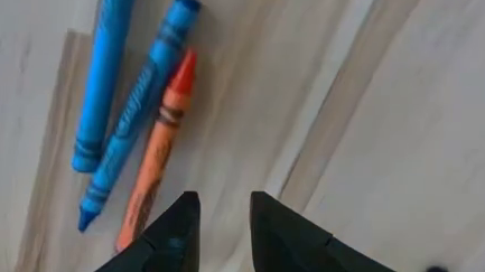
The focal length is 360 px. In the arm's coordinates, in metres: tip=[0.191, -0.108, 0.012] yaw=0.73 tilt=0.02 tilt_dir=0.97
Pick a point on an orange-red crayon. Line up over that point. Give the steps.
Orange-red crayon: at (176, 97)
Spot straight below the gripper: (221, 174)
Error right in the image ≈ -0.015 m
Error up in the image ≈ 0.031 m
Image right, in the arm's axes = (cos(yaw), sin(yaw)) = (cos(0.73), sin(0.73)) = (0.745, 0.667)
Image up, in the arm's axes = (-sin(yaw), cos(yaw)) = (-0.667, 0.745)
Move = error right · image right + error up · image up = -0.015 · (0.745, 0.667) + 0.031 · (-0.667, 0.745) = (-0.032, 0.013) m
Goal = tip + move = (0.191, -0.108) + (-0.032, 0.013) = (0.159, -0.095) m
Length of the move = √((-0.032)² + 0.013²) = 0.035 m
Lined up to begin with (within 0.02 m)? 0.035 ≥ 0.02, so no
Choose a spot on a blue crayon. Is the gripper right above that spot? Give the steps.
Blue crayon: at (168, 45)
Spot straight below the gripper: (221, 174)
Error right in the image ≈ -0.018 m
Error up in the image ≈ 0.047 m
Image right, in the arm's axes = (cos(yaw), sin(yaw)) = (cos(0.73), sin(0.73)) = (0.745, 0.667)
Image up, in the arm's axes = (-sin(yaw), cos(yaw)) = (-0.667, 0.745)
Move = error right · image right + error up · image up = -0.018 · (0.745, 0.667) + 0.047 · (-0.667, 0.745) = (-0.045, 0.023) m
Goal = tip + move = (0.191, -0.108) + (-0.045, 0.023) = (0.146, -0.085) m
Length of the move = √((-0.045)² + 0.023²) = 0.051 m
Lined up (within 0.02 m)? 0.051 ≥ 0.02, so no
